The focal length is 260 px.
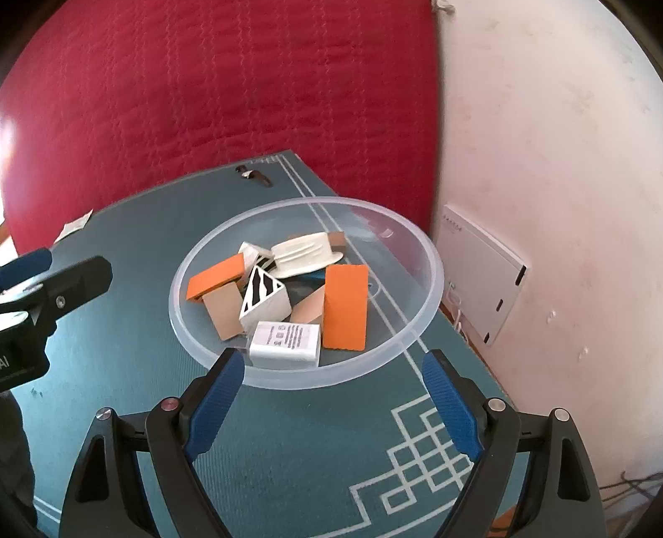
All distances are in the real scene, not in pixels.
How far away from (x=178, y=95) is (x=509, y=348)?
1.204 m

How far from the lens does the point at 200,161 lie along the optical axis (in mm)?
603

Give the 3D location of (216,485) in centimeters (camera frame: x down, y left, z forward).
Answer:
(12.6, 6.8, 9.9)

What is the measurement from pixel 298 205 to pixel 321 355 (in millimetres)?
184

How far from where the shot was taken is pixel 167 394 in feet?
0.479

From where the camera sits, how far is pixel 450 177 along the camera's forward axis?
0.794 meters

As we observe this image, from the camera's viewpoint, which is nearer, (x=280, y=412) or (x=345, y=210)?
(x=280, y=412)

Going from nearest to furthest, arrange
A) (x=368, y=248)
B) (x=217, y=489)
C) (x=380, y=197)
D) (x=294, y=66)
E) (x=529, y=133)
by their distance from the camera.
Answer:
(x=217, y=489), (x=368, y=248), (x=529, y=133), (x=294, y=66), (x=380, y=197)

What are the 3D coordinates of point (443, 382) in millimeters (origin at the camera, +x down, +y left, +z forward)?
(42, -43, 84)

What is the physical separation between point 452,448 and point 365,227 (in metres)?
0.229

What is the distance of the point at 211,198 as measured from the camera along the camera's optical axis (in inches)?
16.94

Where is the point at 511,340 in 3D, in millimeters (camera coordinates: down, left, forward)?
(213, -555, 629)

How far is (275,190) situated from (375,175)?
450 mm

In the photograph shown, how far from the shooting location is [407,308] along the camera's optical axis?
0.202 m

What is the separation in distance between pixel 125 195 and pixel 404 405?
0.838 m

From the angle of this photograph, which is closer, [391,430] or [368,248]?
[391,430]

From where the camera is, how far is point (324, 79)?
0.570m

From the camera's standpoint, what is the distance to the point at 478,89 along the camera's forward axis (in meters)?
0.525

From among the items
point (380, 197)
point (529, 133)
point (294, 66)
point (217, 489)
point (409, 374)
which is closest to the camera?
point (217, 489)

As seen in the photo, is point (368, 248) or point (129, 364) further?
point (368, 248)

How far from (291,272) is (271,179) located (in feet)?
1.094

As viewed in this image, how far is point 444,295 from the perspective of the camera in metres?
0.963

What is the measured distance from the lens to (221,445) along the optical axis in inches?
4.78
